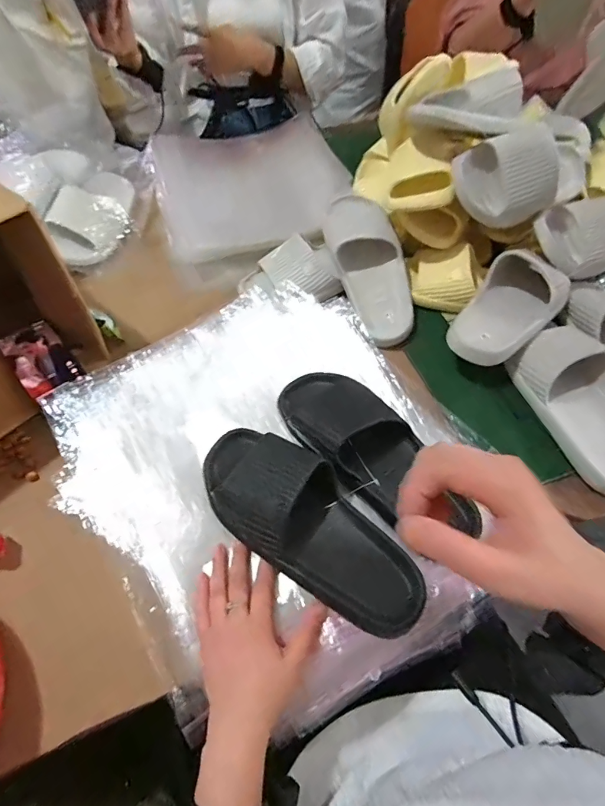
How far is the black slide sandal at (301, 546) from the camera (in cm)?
42.3
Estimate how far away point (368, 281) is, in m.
0.612
